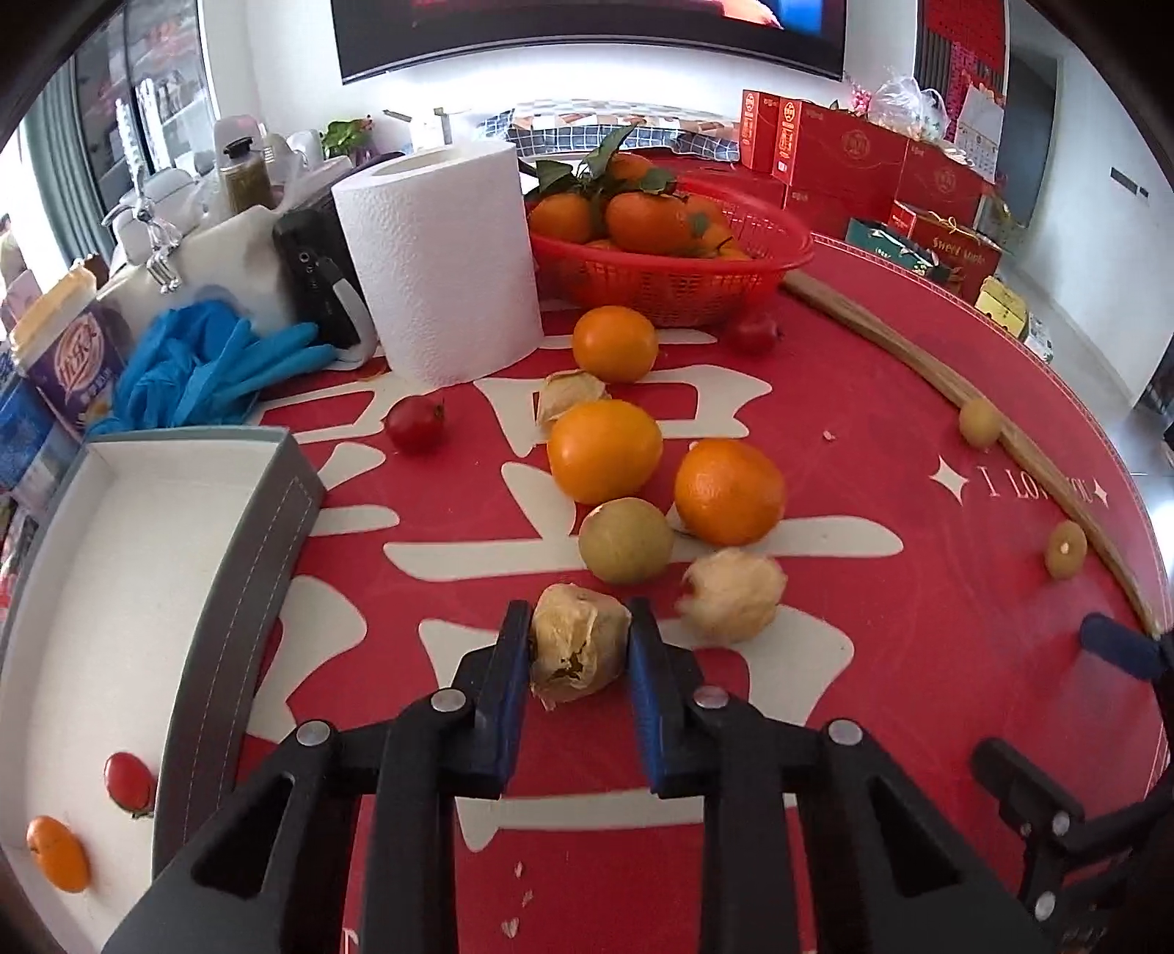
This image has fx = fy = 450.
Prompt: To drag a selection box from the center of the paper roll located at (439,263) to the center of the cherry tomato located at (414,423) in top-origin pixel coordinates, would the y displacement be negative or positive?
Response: positive

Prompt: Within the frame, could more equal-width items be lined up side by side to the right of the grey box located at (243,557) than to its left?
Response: yes

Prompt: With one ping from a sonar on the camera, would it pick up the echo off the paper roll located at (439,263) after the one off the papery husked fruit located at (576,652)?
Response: yes

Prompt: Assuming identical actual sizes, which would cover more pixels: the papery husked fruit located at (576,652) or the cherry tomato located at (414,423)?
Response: the papery husked fruit

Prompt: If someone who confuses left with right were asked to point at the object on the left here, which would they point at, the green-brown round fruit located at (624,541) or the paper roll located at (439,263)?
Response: the green-brown round fruit

